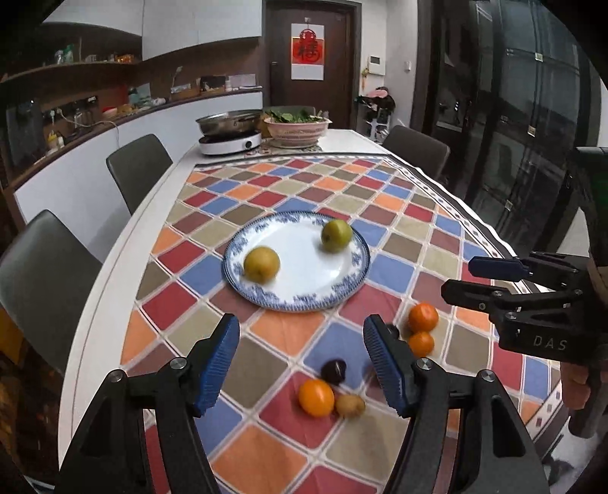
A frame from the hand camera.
Seen from the camera, the worktop at 403,236 lies at a depth of 409mm.
Taking depth into account, the blue plate at 296,300 and the point at 501,284 are 374mm apart.
Measured in 3D, the distance from the point at 191,128 to the dark fruit at 333,369 is 2083mm.
The camera is separated from the point at 377,387 by 211mm.
